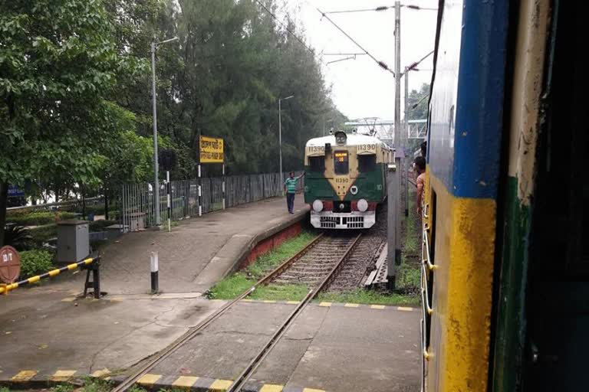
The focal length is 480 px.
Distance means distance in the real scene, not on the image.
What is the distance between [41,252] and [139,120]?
291 inches

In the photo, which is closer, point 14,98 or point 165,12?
point 14,98

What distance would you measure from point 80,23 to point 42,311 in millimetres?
5206

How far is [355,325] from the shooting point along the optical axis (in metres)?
6.31

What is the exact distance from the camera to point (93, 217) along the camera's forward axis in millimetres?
20719

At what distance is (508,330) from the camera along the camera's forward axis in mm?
1088

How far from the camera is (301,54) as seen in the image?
1144 inches

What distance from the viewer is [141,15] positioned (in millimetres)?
15930

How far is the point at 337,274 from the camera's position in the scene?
10180 mm

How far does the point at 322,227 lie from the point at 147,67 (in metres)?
7.59

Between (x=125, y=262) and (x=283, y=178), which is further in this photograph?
(x=283, y=178)

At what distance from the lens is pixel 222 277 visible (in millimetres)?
9164

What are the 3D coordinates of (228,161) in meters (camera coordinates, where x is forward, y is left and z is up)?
(22.78, 3.13, 1.66)

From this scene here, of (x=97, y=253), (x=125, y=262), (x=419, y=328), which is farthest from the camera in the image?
(x=125, y=262)

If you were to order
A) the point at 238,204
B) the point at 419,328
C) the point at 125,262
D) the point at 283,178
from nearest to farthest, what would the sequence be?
the point at 419,328, the point at 125,262, the point at 238,204, the point at 283,178

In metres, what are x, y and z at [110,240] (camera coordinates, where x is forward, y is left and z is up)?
(12.47, 4.80, -1.17)

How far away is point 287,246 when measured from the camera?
13992mm

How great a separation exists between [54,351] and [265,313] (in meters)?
2.75

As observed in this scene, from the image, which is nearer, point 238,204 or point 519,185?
point 519,185

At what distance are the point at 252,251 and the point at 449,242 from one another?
10532 millimetres

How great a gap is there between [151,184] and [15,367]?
10.6 meters

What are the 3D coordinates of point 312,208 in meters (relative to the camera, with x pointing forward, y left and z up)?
(15.45, -0.58, -0.41)

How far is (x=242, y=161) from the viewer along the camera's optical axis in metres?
23.1
